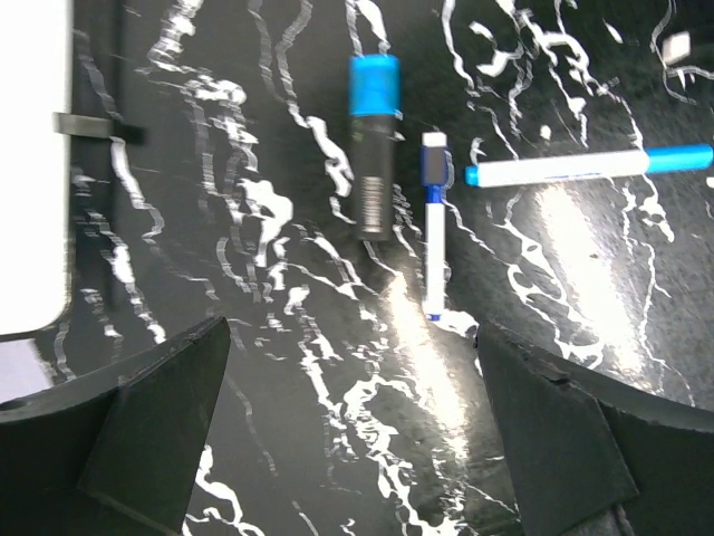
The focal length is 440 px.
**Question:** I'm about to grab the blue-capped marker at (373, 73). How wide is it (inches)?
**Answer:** That'd be about 1.0 inches.

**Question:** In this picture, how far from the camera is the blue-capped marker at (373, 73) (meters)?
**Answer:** Estimated at 0.247 meters.

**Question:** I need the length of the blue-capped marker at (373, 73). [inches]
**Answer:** I'd say 4.1 inches.

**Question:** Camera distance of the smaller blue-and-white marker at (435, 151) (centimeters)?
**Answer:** I'd estimate 25.0 centimeters.

